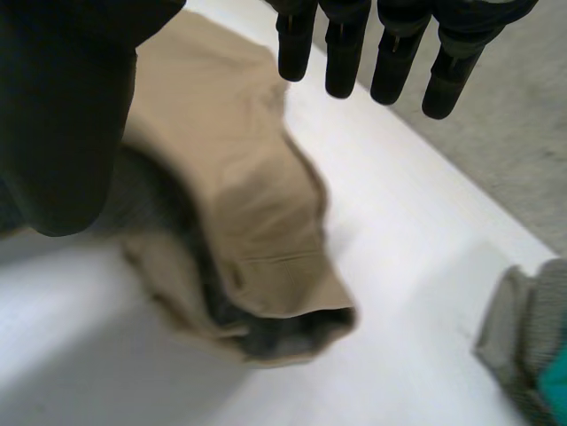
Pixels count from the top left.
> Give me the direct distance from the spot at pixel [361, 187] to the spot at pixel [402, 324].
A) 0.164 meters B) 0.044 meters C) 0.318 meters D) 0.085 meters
A
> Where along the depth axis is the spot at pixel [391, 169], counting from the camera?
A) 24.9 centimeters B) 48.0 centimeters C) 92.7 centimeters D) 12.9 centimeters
B
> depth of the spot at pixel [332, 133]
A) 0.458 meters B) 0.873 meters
A
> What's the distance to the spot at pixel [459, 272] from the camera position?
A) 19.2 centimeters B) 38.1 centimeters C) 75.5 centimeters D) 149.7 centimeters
B
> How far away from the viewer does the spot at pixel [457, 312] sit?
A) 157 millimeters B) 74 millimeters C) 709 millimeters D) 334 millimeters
D
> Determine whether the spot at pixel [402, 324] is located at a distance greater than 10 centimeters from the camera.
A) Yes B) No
A
